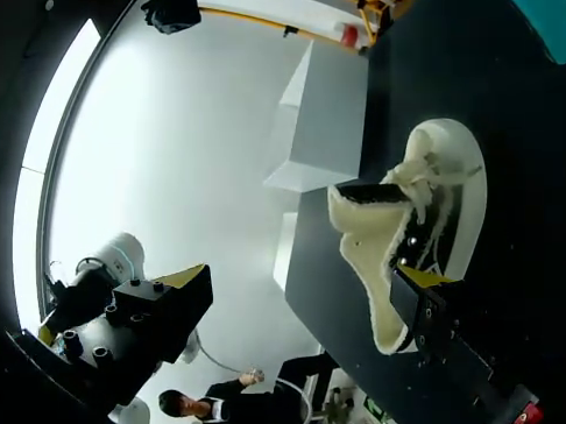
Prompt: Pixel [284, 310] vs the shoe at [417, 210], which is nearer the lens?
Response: shoe at [417, 210]

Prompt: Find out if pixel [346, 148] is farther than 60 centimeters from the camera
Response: No

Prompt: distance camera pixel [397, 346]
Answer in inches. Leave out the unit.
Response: 7.8

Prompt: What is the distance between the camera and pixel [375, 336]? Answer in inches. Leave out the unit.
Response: 9.4

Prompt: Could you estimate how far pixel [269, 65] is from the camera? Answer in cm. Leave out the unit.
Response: 165.2

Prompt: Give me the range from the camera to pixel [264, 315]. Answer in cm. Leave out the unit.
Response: 170.5

